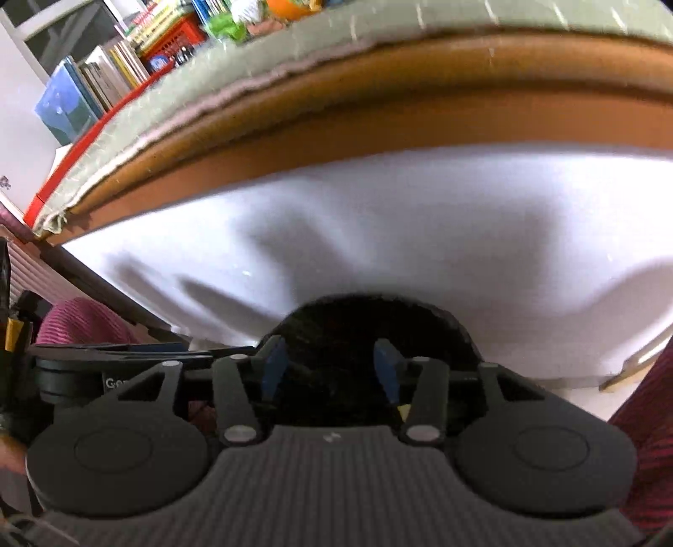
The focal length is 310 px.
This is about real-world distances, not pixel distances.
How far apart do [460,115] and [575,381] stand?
0.534 m

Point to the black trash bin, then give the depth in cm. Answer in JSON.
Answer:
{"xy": [369, 320], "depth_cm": 34.0}

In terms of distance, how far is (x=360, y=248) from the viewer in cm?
29.8

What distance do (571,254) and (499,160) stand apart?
127 millimetres

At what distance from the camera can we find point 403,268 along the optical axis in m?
0.305

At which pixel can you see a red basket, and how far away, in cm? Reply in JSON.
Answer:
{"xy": [168, 34], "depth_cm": 57.1}

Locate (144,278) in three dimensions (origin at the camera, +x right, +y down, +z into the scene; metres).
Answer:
(-0.402, 0.023, 0.583)

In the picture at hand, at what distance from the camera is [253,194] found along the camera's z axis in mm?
268

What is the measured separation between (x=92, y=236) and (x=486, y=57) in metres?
0.648

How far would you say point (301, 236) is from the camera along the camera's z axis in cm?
30.5

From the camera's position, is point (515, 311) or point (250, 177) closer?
point (250, 177)

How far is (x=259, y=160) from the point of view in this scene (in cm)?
20.1

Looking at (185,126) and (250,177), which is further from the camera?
(250,177)

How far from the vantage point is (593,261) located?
0.215 m

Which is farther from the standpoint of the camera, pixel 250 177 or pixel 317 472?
pixel 250 177

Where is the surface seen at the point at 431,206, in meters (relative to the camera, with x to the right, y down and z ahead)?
(0.076, -0.046, 0.228)

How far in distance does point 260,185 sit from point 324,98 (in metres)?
0.134

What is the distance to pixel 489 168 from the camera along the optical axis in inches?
7.21

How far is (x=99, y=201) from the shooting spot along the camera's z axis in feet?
0.929
